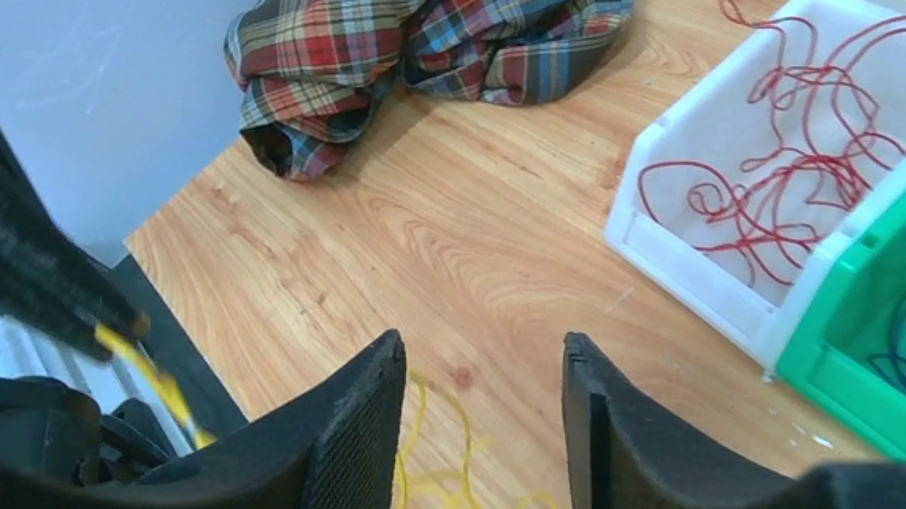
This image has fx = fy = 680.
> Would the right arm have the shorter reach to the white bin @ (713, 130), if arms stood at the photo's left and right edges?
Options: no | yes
yes
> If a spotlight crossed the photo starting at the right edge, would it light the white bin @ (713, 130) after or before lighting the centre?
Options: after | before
before
